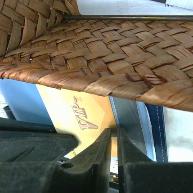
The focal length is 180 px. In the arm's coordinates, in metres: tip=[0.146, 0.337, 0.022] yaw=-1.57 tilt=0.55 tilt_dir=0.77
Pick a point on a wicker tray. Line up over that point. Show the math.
Wicker tray: pixel (156, 58)
Spot straight below the gripper: (119, 125)
Error right in the picture ~ 0.040 m
Error up in the picture ~ 0.073 m
Picture right, in the arm's axes = (cos(yaw), sin(yaw)) = (cos(-1.57), sin(-1.57)) = (0.001, -1.000)
Picture up, in the arm's axes = (-sin(yaw), cos(yaw)) = (1.000, 0.001)
Move = error right * picture right + error up * picture up = 0.040 * (0.001, -1.000) + 0.073 * (1.000, 0.001) = (0.073, -0.040) m
Goal = tip + move = (0.146, 0.337) + (0.073, -0.040) = (0.219, 0.297) m
Length of the move = sqrt(0.073**2 + (-0.040)**2) = 0.083 m
Lined up to begin with (within 0.02 m)? 0.083 >= 0.02, so no
